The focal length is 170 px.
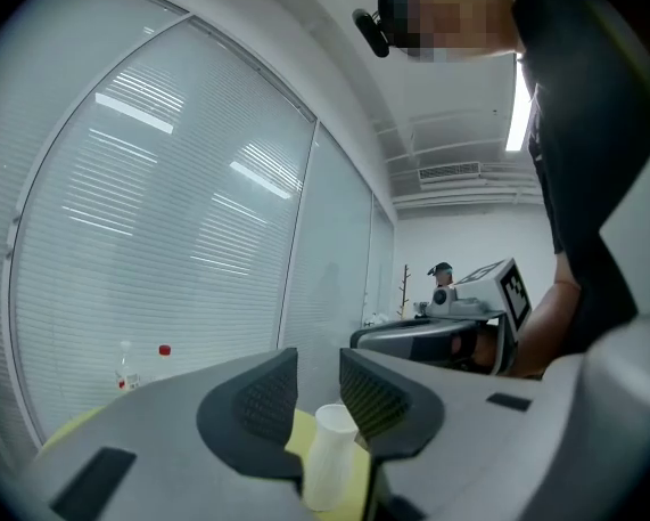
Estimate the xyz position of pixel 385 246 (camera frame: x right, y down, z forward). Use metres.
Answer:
(0.860, -0.197, 2.379)

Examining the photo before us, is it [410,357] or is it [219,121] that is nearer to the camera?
[410,357]

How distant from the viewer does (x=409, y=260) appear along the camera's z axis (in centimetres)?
276.7

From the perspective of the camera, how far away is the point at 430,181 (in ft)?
7.435

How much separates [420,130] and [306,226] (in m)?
2.427

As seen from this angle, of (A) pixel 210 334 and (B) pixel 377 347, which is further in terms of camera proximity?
(A) pixel 210 334

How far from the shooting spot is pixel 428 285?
100.14 inches

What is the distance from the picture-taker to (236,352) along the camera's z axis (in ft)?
2.140

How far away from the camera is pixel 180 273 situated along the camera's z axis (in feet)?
1.610

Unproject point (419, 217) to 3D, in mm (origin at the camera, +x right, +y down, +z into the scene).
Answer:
(1709, -787, 2862)

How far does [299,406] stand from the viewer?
3.088 feet

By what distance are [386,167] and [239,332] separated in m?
2.981

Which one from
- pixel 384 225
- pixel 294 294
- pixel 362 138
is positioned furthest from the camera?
pixel 384 225

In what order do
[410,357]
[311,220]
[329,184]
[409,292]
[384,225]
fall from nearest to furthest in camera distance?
[410,357], [311,220], [329,184], [384,225], [409,292]

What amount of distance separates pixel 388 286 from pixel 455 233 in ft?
4.936

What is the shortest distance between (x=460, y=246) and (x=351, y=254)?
7.244ft

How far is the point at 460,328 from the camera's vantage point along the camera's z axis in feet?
0.398

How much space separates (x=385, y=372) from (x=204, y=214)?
2.386 feet

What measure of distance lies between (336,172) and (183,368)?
60.77 inches

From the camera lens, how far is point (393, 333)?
0.424 ft

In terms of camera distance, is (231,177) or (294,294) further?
(294,294)

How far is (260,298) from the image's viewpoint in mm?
772

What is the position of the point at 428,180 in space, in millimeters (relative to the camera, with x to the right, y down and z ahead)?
(1558, -1201, 2250)
